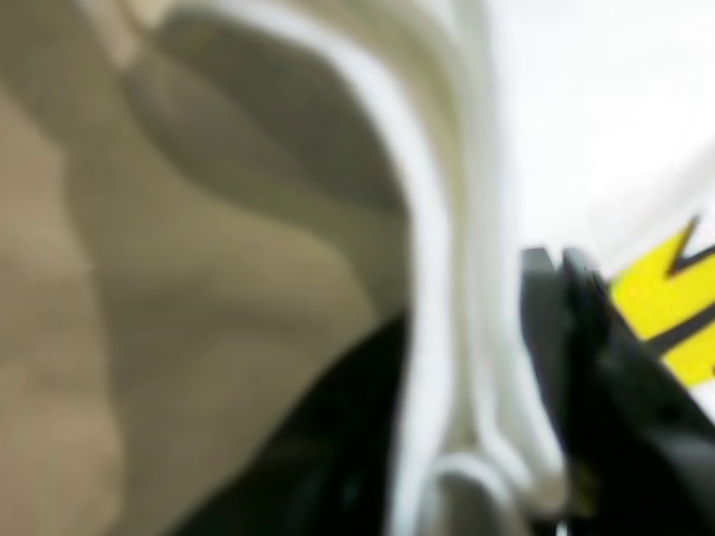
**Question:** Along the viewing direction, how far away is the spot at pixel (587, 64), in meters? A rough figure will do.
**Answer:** Approximately 0.22 meters.

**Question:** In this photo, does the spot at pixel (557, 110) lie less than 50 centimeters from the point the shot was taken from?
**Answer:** Yep

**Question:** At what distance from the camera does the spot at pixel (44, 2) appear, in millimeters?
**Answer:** Its depth is about 159 millimeters.

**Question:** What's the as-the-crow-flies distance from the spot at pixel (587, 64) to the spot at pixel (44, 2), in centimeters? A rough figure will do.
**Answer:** Close to 14 centimeters.

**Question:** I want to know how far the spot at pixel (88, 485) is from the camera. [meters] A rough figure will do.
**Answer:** The depth is 0.15 meters.

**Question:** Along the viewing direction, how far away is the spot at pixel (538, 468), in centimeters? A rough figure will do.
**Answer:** I'd say 9 centimeters.

